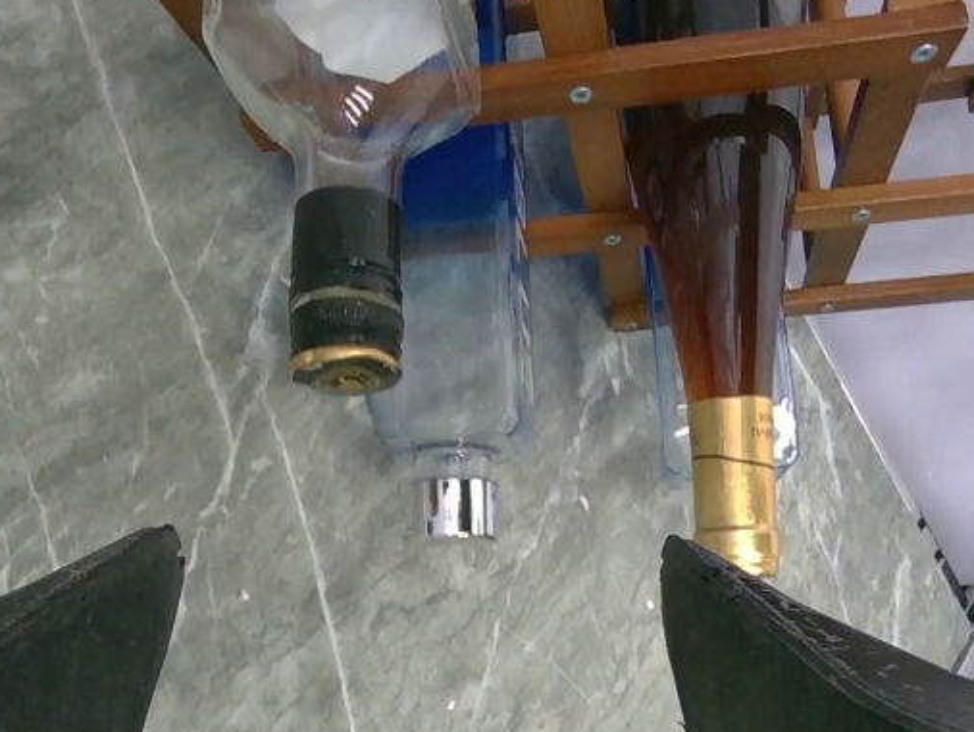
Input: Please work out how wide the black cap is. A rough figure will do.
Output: 3 centimetres
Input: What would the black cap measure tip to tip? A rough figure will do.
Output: 5 centimetres
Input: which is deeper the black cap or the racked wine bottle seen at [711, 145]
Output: the racked wine bottle
